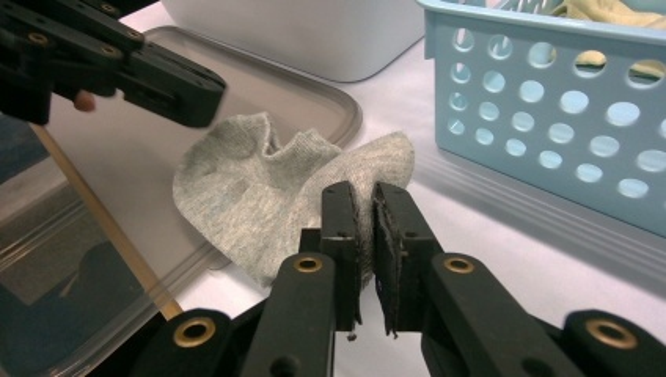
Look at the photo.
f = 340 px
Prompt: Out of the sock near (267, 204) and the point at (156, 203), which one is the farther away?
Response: The farther one is the point at (156, 203).

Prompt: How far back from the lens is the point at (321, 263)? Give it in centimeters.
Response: Roughly 6.8 centimeters.

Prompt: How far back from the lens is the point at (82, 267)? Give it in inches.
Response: Its depth is about 7.2 inches.

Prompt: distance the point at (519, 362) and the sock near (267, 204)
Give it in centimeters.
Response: I get 12.9 centimeters.

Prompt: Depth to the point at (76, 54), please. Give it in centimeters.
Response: About 13.1 centimeters.

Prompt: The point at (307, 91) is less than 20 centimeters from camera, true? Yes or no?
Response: no

